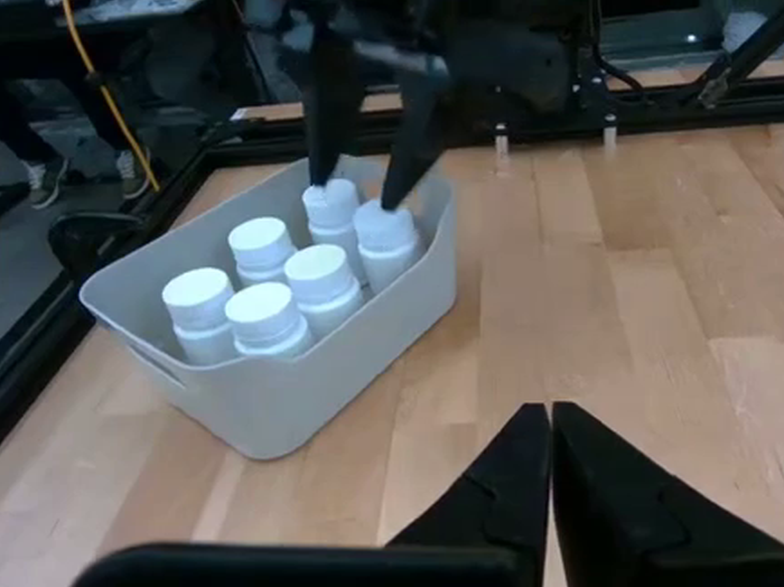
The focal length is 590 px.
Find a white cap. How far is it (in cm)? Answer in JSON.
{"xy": [196, 295], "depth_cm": 31.8}
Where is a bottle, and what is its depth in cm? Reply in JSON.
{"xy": [268, 324], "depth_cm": 29.9}
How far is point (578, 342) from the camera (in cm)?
36.7
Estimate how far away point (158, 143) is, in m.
2.414
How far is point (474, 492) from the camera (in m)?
0.069
